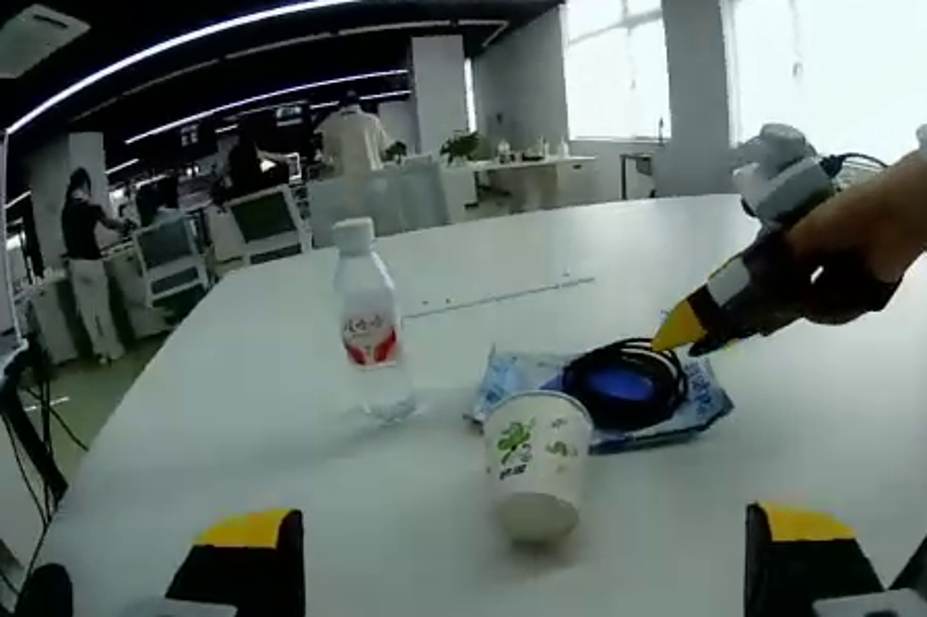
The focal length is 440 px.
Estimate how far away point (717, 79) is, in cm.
247.4
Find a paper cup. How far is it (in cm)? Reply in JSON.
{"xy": [537, 430], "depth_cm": 25.7}
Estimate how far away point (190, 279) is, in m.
2.349
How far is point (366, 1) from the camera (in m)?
3.513
